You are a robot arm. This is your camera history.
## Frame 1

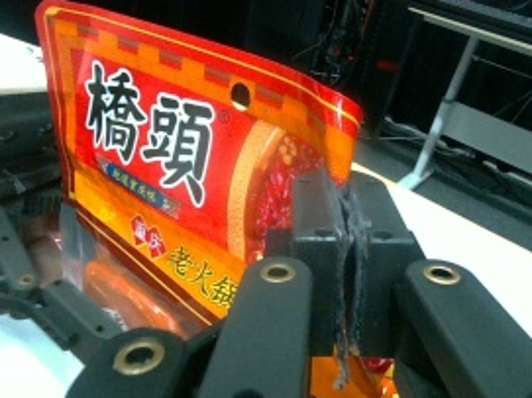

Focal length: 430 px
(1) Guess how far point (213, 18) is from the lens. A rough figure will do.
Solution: 166 cm.
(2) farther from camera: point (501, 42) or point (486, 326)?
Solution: Point (501, 42).
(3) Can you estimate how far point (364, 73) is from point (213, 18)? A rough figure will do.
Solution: 92 cm.
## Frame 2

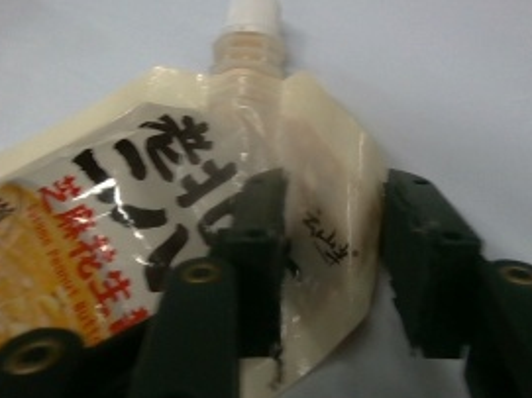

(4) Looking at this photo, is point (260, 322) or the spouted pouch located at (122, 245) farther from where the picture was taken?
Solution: The spouted pouch located at (122, 245).
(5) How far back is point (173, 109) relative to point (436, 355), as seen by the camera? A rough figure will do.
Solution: 5 cm.
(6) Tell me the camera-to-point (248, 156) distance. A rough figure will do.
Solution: 11 cm.
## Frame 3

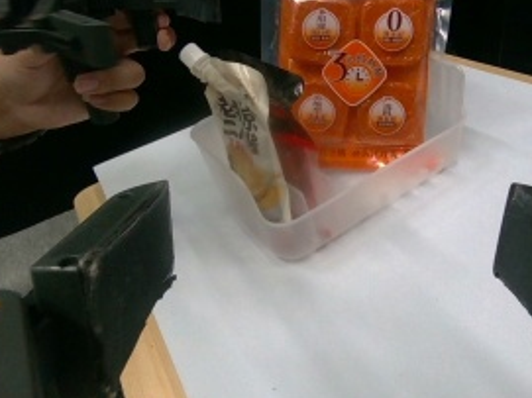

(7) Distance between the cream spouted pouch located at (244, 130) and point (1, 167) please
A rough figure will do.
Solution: 126 cm.
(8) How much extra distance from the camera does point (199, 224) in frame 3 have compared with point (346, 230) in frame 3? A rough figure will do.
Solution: 6 cm.
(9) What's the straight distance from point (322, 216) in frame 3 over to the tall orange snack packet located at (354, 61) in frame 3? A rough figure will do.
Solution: 16 cm.
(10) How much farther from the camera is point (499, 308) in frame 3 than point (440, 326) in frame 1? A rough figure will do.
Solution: 22 cm.
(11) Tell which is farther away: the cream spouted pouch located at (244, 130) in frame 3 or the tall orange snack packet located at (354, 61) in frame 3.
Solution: The tall orange snack packet.
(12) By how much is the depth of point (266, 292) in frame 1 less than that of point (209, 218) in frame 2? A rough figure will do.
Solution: 4 cm.
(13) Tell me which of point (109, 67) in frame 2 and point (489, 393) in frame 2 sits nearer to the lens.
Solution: Point (489, 393) in frame 2.
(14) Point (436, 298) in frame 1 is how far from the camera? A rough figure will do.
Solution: 6 cm.
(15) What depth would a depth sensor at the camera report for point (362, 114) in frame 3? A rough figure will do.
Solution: 41 cm.
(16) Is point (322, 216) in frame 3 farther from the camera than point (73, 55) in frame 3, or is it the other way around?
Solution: Point (322, 216) in frame 3.
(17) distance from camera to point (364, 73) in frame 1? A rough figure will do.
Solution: 222 cm.
